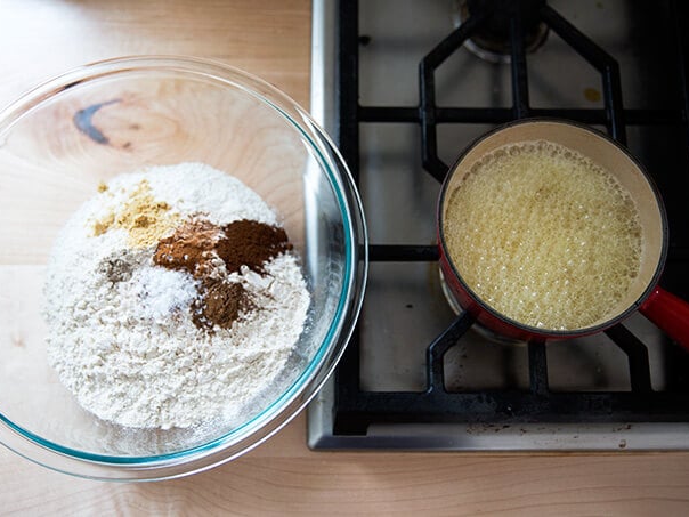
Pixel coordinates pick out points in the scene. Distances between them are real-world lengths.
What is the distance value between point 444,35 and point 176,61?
0.29m

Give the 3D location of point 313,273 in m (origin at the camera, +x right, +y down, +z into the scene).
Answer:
(-0.03, 0.01, 0.67)

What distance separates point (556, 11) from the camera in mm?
692

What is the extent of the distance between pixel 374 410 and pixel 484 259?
0.17m

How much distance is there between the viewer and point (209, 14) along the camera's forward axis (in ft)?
2.42

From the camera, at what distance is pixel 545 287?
1.87 ft

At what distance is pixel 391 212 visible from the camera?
685mm

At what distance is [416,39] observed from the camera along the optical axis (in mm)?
735

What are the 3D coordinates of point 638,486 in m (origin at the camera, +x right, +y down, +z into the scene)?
(0.29, 0.22, 0.64)

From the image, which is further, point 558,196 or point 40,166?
point 40,166

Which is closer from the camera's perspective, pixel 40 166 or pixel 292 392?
pixel 292 392

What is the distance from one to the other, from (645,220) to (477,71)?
259 mm

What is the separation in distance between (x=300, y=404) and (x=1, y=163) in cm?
40

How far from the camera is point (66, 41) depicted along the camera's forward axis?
0.73 metres

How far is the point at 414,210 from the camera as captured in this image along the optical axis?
0.69 metres

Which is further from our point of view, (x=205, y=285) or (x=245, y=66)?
(x=245, y=66)

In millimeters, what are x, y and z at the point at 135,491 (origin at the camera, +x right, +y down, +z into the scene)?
(-199, 221, 638)

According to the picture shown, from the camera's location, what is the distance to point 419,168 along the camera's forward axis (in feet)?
2.29

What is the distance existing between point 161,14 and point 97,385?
406mm

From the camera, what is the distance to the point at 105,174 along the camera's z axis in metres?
0.70

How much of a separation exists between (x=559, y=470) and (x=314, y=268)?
1.02 feet
